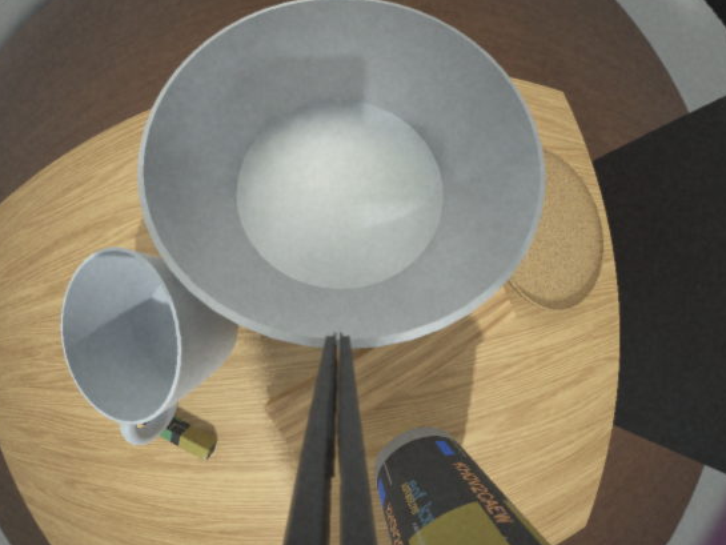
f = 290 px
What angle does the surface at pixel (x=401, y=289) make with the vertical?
22°
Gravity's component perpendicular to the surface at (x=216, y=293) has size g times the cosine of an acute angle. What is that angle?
86°
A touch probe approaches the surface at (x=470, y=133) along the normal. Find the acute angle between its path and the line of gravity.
74°
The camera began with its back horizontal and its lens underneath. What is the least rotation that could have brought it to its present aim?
8°
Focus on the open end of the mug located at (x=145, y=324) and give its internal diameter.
7.5 cm
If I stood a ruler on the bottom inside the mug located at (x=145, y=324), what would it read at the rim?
7.6 cm
